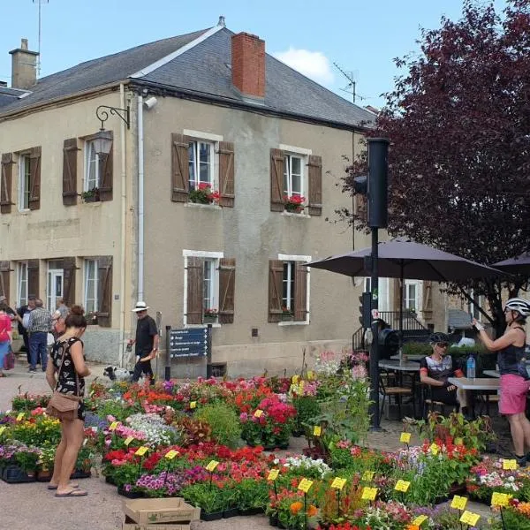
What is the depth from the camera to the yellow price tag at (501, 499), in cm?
570.7
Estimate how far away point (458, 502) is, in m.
5.664
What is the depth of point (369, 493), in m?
6.172
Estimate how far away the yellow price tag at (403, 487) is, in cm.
634.0
